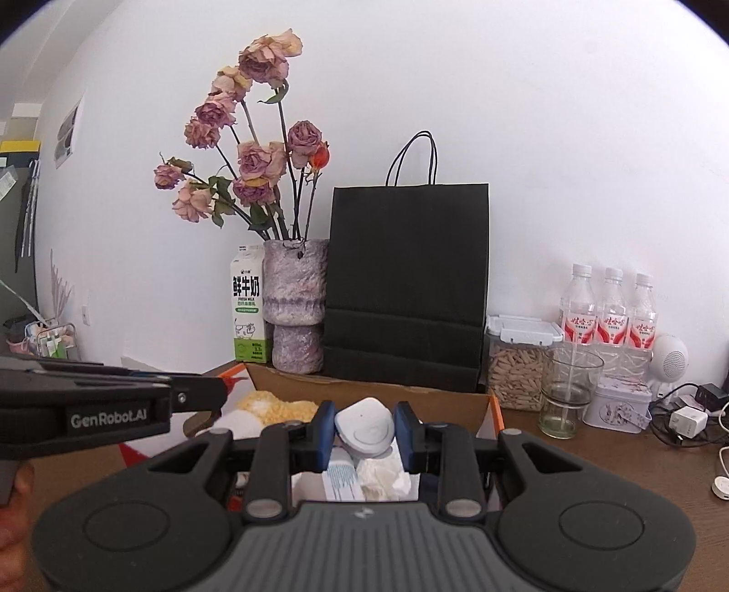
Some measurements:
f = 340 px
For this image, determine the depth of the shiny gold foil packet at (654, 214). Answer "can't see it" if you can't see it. can't see it
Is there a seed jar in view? Yes
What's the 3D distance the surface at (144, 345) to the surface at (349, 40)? 1.076 metres
